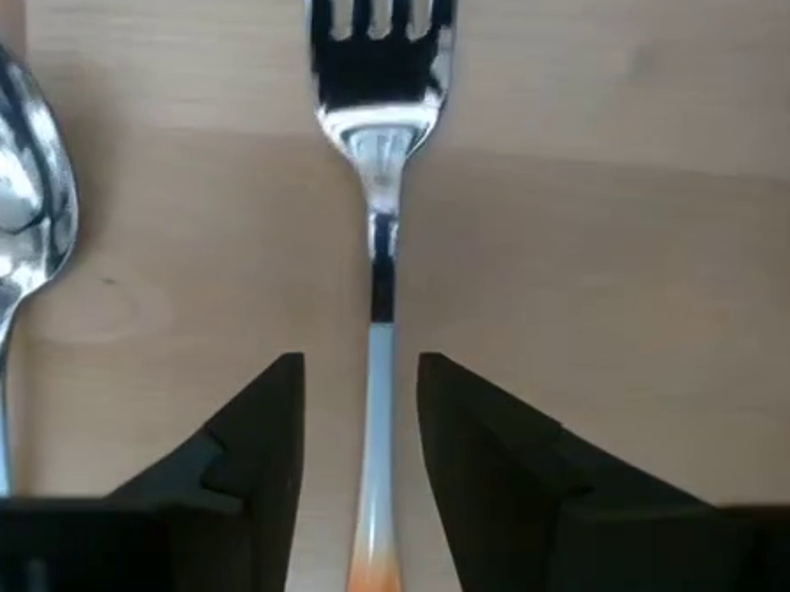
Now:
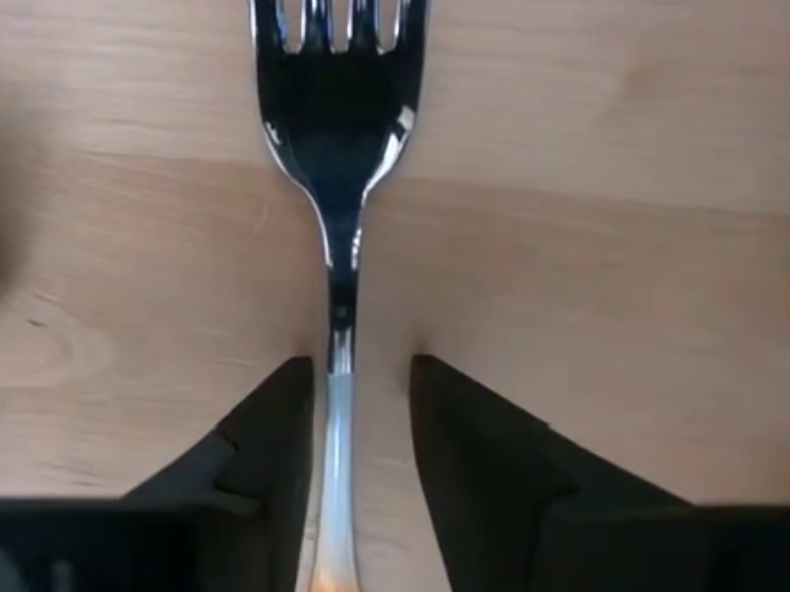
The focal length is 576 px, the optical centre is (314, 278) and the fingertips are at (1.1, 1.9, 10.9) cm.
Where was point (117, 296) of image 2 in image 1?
[181, 257]
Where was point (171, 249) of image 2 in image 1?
[232, 216]
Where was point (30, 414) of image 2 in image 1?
[96, 371]
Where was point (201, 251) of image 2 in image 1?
[258, 217]
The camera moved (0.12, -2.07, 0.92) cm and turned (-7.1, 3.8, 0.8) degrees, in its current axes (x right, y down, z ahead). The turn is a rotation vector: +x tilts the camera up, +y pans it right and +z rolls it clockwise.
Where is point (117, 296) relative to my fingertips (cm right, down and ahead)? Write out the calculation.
In image 1: (181, 257)
Lens distortion: small
With the camera's turn undone = (181, 257) rotated by (7.1, -3.8, -0.8) degrees = (137, 186)
Shift in y = 186 - 296 = -110 px
Pixels from centre = 186 - 278 = -92 px
Depth = (focal length × move down - pixels from centre × move ahead) / shift = (576 × (-2.07) - (-92) × 0.92) / (-110) = (-1192.32 - (-84.64)) / (-110) = -1107.68 / (-110) = 10.1 cm
Right of the camera = (x - centre x) × depth / focal length = (117 - 314) × 10.1 / 576 = -3.5 cm
Down from the camera = (y - centre y) × depth / focal length = (296 - 278) × 10.1 / 576 = 0.3 cm
Offset = (right, down, depth) - fingertips = (-3.5, 0.3, 10.1) - (1.1, 1.9, 10.9) = (-4.6, -1.6, -0.8) cm
Would the fingertips close on that exact spot? maybe
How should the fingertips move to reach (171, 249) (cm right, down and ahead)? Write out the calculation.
In image 1: (232, 216)
Lens distortion: small
With the camera's turn undone = (232, 216) rotated by (7.1, -3.8, -0.8) degrees = (189, 143)
Shift in y = 143 - 249 = -106 px
Pixels from centre = 143 - 278 = -135 px
Depth = (focal length × move down - pixels from centre × move ahead) / shift = (576 × (-2.07) - (-135) × 0.92) / (-106) = (-1192.32 - (-124.2)) / (-106) = -1068.12 / (-106) = 10.1 cm
Right of the camera = (x - centre x) × depth / focal length = (171 - 314) × 10.1 / 576 = -2.5 cm
Down from the camera = (y - centre y) × depth / focal length = (249 - 278) × 10.1 / 576 = -0.5 cm
Offset = (right, down, depth) - fingertips = (-2.5, -0.5, 10.1) - (1.1, 1.9, 10.9) = (-3.6, -2.4, -0.8) cm
Would the fingertips close on that exact spot? no
